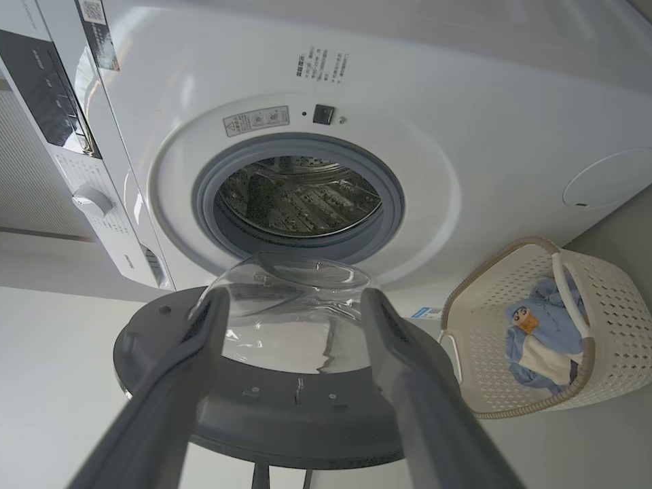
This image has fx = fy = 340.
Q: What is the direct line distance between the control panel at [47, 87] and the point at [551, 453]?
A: 866 mm
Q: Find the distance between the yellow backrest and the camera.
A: No yellow backrest in view
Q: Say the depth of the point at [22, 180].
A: 1077 mm
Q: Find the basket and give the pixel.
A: [619, 318]
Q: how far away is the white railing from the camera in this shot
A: Not in view
